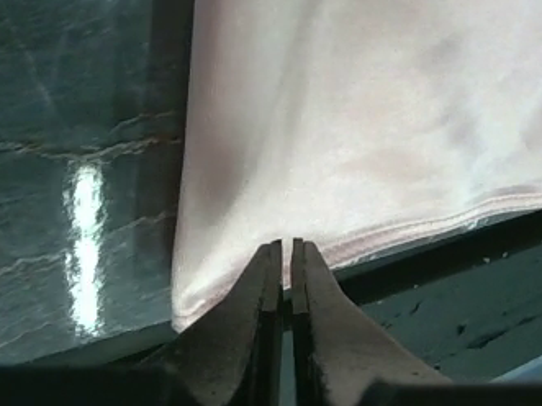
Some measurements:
1. Please identify which of pixel (405,234) and pixel (393,0) is nearest the camera.
pixel (393,0)
2. What's farther from the viewpoint: pixel (103,66) or pixel (375,374)?
pixel (103,66)
3. So how far away from us is pixel (133,233) in this picture in cm? A rough figure will do.
approx. 16 cm
4. Looking at this photo, what's the depth of pixel (202,77) in cm? A rough figure will do.
approx. 14 cm
5. how far is it pixel (202,77) to pixel (405,234)
[cm] A rough figure will do.
approx. 10 cm
6. Estimate depth: pixel (487,284). [cm] A rough figure will do.
approx. 29 cm
